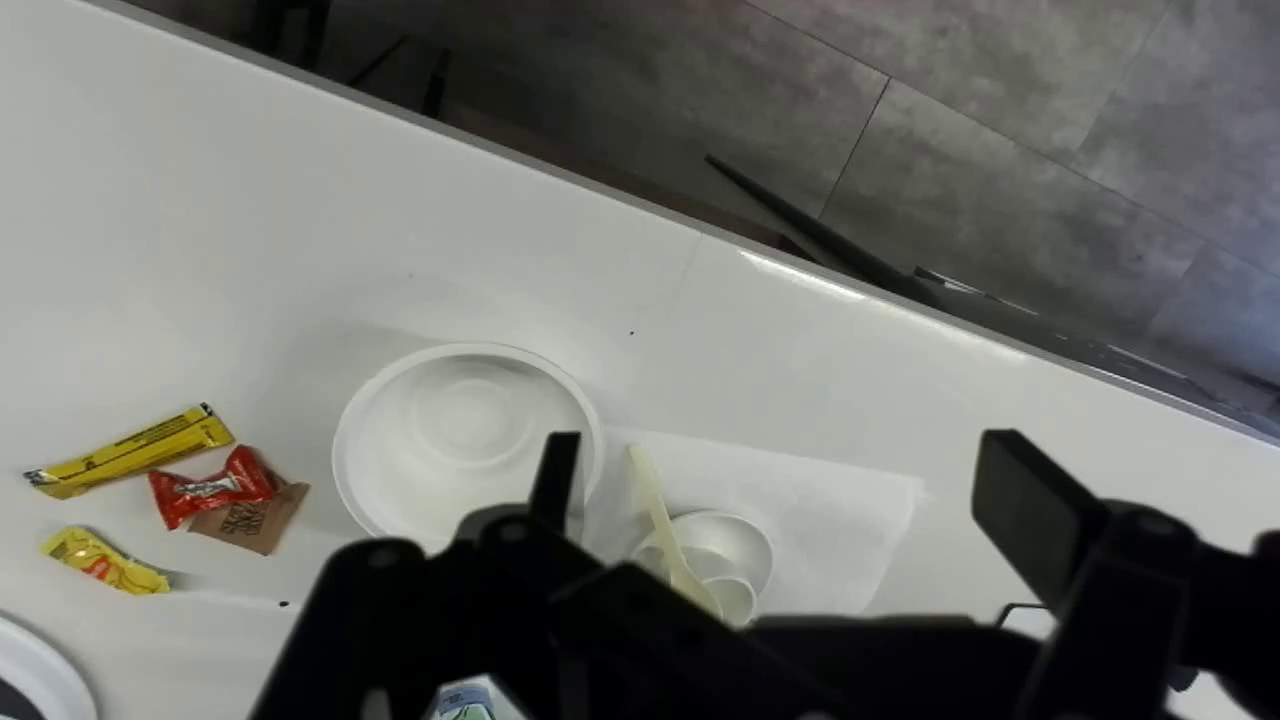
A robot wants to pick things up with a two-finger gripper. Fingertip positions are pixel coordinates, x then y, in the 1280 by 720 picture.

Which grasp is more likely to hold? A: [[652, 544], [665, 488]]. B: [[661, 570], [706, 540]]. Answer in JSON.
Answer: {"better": "B", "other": "slips"}

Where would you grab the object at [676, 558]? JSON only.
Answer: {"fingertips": [[637, 525], [680, 507]]}

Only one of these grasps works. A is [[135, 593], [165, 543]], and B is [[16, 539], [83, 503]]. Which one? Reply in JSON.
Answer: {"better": "A", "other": "slips"}

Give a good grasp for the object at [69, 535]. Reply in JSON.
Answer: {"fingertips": [[54, 568], [118, 532]]}

